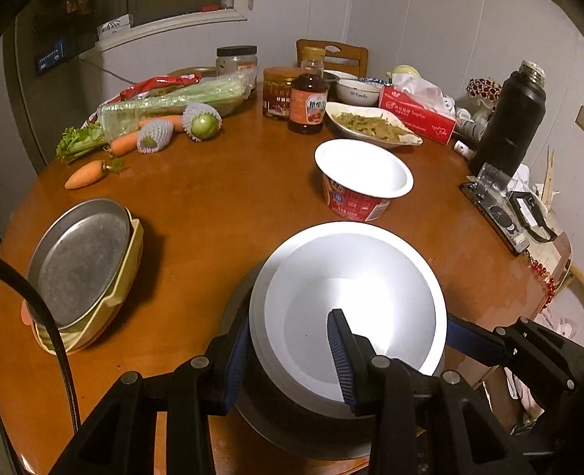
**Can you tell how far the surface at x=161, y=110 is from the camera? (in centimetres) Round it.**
Its depth is about 34 cm.

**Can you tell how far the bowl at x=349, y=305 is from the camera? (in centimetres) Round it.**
Its depth is about 15 cm.

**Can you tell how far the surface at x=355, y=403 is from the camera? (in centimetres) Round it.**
Its depth is about 6 cm.

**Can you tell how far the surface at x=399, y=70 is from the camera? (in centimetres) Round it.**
Its depth is about 62 cm.

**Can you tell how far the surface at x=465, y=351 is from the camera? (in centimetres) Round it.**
Its depth is about 10 cm.

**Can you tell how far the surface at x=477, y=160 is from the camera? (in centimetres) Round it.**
Its depth is about 37 cm.

